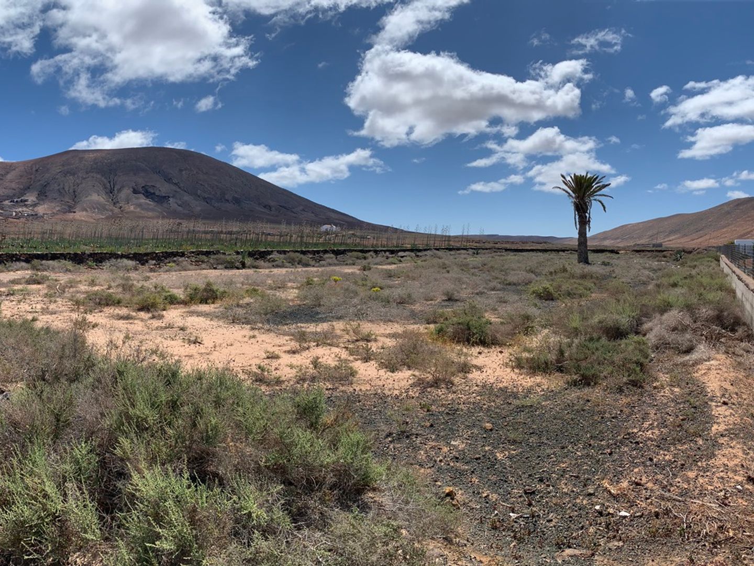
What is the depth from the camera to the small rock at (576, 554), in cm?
384.0
